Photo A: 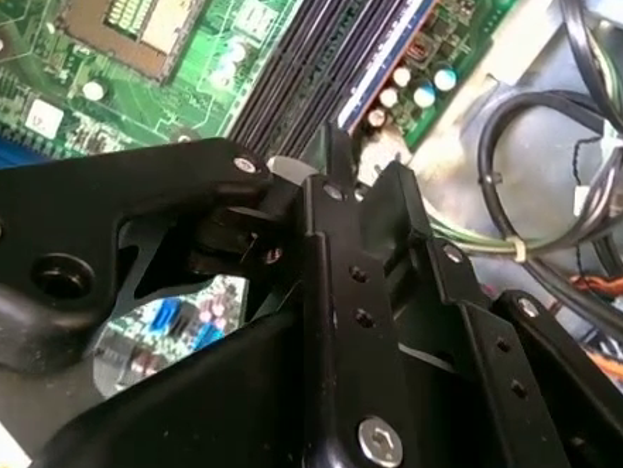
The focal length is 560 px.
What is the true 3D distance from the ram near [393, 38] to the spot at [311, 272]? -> approx. 11.5 cm
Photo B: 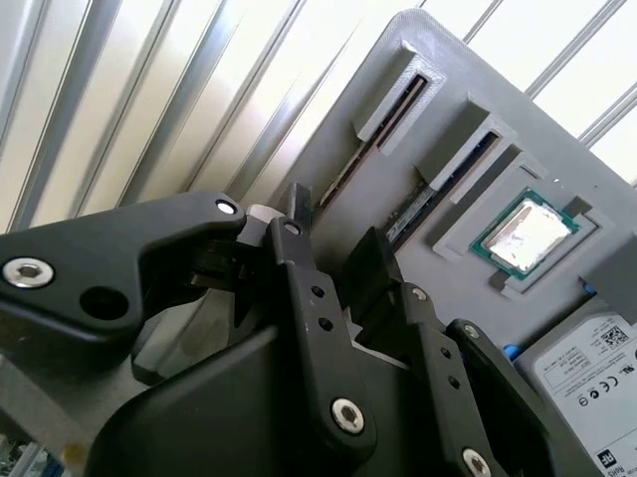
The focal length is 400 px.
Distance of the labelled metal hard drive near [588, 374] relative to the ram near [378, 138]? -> approx. 15.9 cm
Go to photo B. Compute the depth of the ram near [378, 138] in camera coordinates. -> approx. 14.9 cm
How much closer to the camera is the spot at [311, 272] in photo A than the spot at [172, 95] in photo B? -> 7.6 cm
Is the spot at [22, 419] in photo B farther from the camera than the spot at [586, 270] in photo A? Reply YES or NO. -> NO
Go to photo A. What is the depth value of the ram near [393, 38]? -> approx. 17.9 cm
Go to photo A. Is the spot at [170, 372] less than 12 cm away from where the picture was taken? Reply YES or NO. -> YES
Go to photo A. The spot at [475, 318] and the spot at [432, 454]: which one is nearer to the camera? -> the spot at [432, 454]
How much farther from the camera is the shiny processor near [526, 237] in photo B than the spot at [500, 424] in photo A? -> 10.8 cm
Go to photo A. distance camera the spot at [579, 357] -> approx. 10.5 cm
